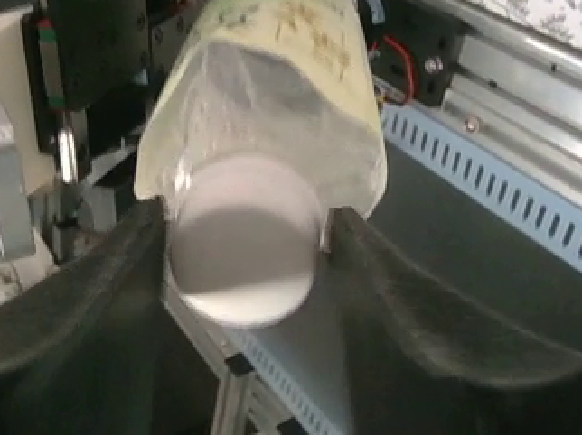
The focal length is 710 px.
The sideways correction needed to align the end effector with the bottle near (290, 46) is 10 millimeters right.
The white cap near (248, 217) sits 15 millimeters from the gripper's fingertips.
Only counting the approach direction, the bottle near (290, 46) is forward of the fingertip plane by 49 millimeters.
